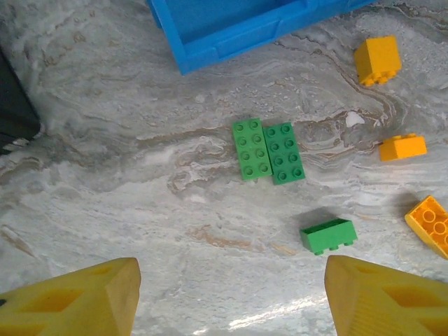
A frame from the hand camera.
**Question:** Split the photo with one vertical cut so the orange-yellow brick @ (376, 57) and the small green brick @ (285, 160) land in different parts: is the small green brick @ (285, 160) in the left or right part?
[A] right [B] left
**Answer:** B

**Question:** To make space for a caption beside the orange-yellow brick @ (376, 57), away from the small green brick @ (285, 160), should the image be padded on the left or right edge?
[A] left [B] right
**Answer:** B

